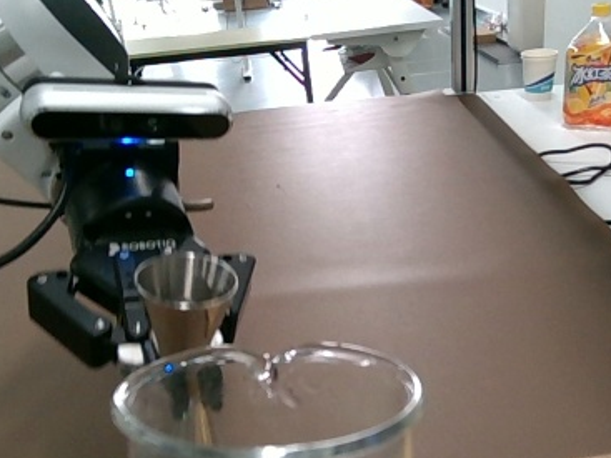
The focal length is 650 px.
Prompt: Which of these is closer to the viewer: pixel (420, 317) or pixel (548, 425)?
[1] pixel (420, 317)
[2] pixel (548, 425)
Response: [2]

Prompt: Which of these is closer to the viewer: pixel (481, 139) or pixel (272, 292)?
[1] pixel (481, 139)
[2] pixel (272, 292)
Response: [2]

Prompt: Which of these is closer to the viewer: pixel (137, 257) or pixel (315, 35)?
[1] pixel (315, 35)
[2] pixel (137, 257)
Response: [2]

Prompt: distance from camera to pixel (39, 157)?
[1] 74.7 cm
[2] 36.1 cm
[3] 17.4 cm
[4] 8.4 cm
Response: [2]

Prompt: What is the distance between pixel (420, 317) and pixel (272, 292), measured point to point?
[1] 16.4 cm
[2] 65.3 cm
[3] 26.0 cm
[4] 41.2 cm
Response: [1]

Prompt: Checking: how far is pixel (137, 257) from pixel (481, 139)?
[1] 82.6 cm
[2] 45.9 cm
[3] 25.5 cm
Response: [1]

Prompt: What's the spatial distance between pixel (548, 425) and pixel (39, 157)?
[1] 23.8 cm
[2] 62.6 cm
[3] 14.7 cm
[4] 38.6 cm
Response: [4]

